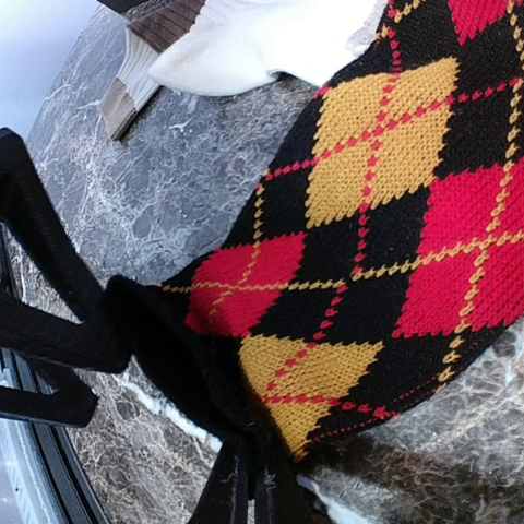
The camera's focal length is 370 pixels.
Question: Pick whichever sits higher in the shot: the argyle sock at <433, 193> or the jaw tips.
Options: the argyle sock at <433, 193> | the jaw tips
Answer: the argyle sock at <433, 193>

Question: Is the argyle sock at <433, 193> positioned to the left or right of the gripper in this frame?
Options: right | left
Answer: right

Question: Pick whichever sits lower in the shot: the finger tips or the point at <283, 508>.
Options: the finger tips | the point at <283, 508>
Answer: the point at <283, 508>

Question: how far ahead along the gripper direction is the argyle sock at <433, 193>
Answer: 0.4in

